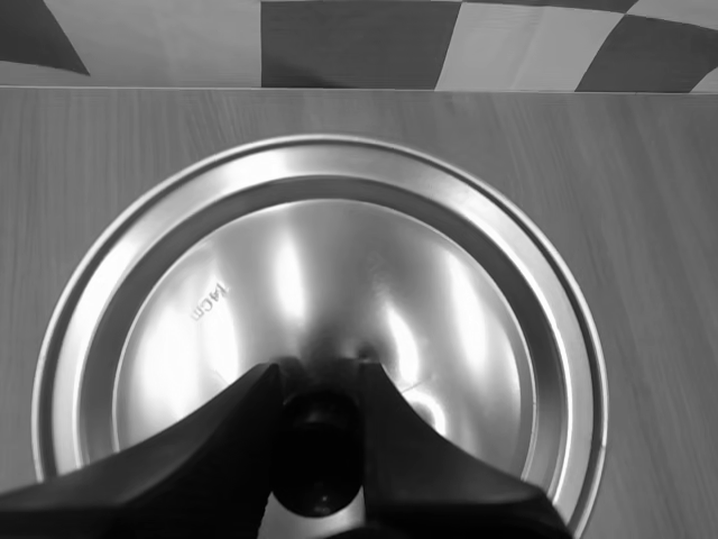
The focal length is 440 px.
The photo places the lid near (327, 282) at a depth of 6.1 in.
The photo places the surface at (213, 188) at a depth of 5.8 in.
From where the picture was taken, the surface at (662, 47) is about 16.3 in away.
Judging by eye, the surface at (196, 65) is 14.2 in from the camera.
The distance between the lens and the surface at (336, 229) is 6.1 in.
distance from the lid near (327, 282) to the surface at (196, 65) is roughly 11.8 in
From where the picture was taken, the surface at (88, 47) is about 14.0 in away.
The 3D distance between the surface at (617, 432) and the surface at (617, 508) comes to 2.3 in.
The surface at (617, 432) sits 14.3 in from the camera.
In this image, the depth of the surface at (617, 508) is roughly 13.7 in.
